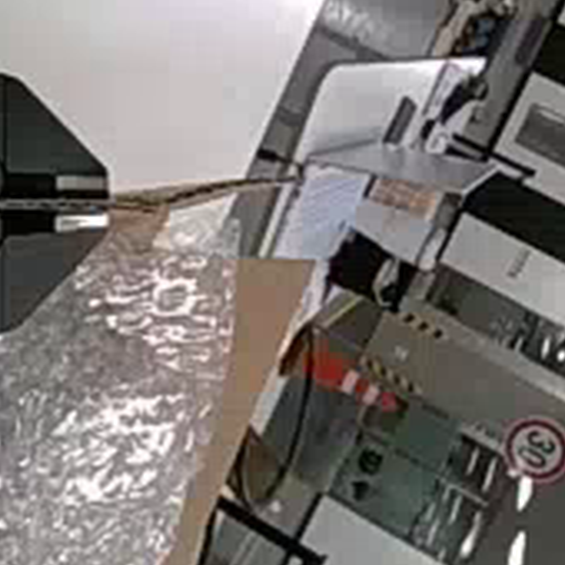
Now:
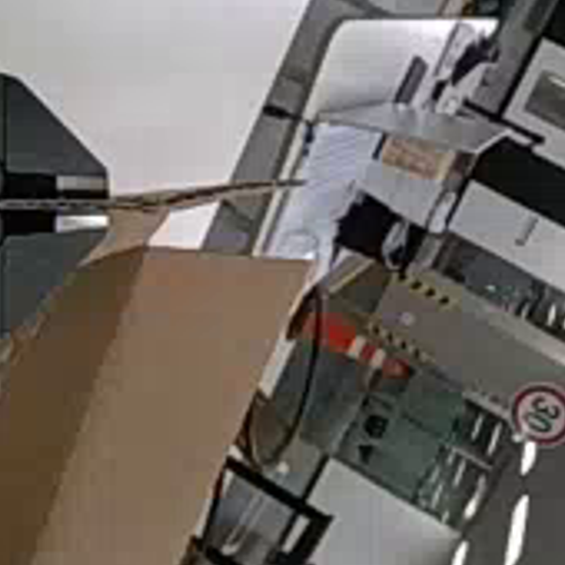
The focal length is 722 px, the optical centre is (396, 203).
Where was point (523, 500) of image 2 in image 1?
[520, 537]
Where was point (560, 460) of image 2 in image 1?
[556, 495]
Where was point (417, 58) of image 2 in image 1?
[405, 98]
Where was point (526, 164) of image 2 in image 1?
[518, 195]
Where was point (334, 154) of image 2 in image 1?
[324, 195]
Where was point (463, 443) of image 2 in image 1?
[458, 479]
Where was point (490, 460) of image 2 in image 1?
[485, 496]
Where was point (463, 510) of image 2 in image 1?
[459, 547]
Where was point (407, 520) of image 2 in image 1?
[403, 559]
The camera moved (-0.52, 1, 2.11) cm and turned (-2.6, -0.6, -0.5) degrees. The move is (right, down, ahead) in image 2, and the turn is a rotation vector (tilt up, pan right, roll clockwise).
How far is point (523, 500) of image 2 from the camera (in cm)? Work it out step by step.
Same point in image 1: (520, 537)
Lens distortion: small
Without the rotation = (520, 537) rotated by (2.6, 0.6, 0.5) degrees = (523, 500)
Shift in x = 523 - 523 = 0 px, too small to triangulate
Depth ≈ 858.8 cm
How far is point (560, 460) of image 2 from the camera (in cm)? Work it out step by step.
Same point in image 1: (556, 495)
Lens distortion: small
Without the rotation = (556, 495) rotated by (2.6, 0.6, 0.5) degrees = (559, 460)
Shift in x = 559 - 560 = -1 px, too small to triangulate
Depth ≈ 795.6 cm
